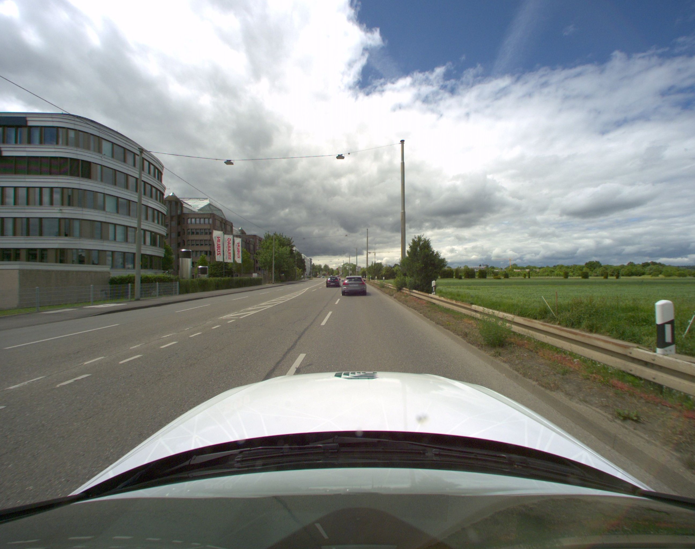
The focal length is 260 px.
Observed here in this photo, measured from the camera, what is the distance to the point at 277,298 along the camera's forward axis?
57.9 feet

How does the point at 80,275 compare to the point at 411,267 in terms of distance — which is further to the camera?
the point at 80,275

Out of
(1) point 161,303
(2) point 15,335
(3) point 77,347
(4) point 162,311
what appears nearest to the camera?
(3) point 77,347

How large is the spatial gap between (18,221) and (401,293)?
43.8 m

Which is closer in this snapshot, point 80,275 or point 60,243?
point 80,275

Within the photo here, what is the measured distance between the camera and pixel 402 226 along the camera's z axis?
17580 millimetres

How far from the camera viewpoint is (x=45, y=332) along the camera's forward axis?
26.4 ft

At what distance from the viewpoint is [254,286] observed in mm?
39068

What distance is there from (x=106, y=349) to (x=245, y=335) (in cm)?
287

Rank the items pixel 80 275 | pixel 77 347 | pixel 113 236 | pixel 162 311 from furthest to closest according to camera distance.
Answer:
pixel 113 236 → pixel 80 275 → pixel 162 311 → pixel 77 347

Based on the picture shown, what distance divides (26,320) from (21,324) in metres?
1.21

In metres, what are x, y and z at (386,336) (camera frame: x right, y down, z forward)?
(0.86, 1.54, 6.46)

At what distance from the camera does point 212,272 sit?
212ft

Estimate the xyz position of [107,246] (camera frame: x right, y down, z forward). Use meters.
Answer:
(-30.52, -3.25, 32.39)

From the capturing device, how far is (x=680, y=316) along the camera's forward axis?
851 centimetres

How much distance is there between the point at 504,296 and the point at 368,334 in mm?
22136

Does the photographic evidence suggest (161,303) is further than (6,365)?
Yes

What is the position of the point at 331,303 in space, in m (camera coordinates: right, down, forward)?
(-1.12, 1.64, 14.03)

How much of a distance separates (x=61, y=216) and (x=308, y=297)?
33.2 m

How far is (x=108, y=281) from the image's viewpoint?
2169 cm

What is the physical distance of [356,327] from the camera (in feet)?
24.8

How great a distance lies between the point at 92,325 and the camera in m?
8.99

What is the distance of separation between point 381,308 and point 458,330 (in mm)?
5657
